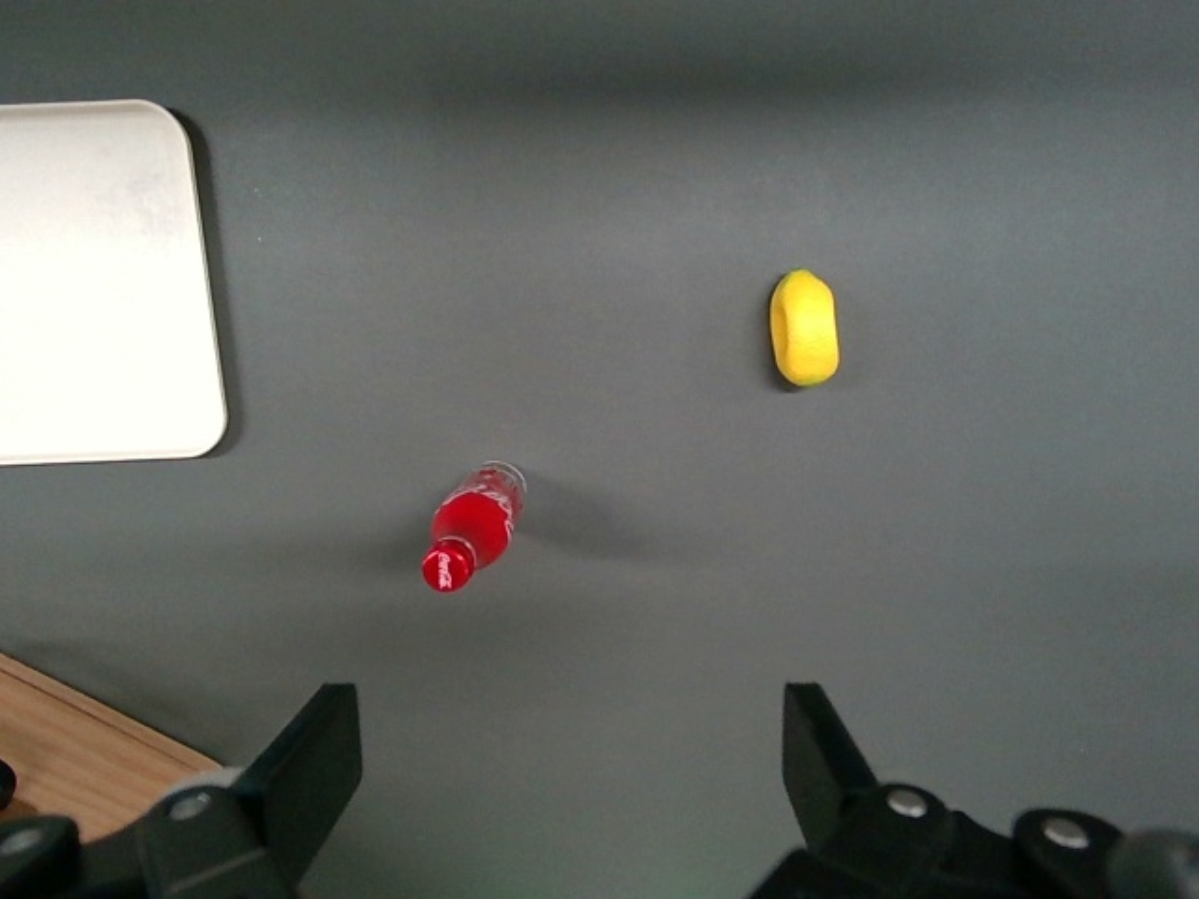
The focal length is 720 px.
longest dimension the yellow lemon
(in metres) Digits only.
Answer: 0.086
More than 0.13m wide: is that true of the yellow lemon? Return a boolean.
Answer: false
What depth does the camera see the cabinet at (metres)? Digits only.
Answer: 0.561
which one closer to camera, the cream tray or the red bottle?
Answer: red bottle
